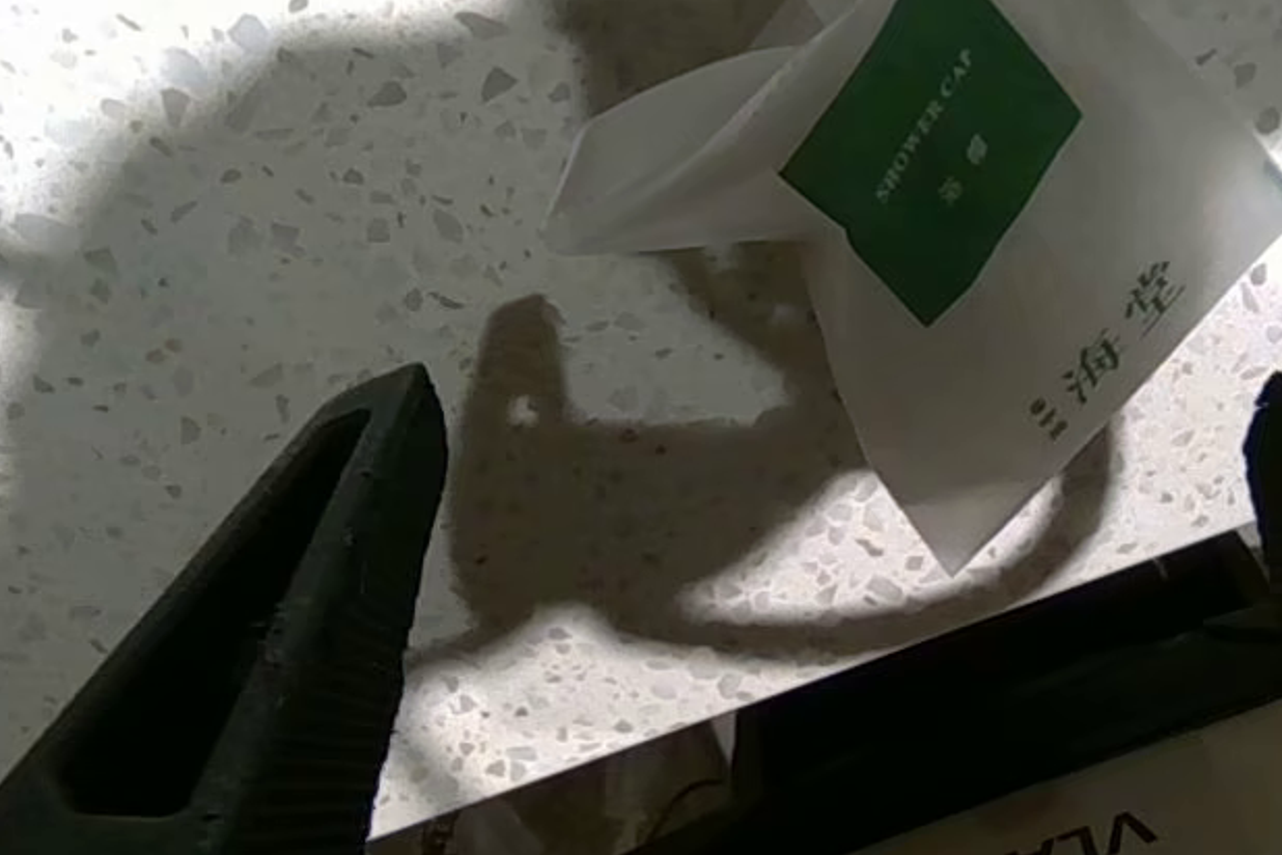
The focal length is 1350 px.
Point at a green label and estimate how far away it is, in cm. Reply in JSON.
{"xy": [936, 138], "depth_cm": 13.6}
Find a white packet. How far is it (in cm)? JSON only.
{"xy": [1029, 200], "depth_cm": 14.6}
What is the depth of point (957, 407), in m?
0.161
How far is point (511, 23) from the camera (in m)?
0.161
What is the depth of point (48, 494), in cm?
19.4
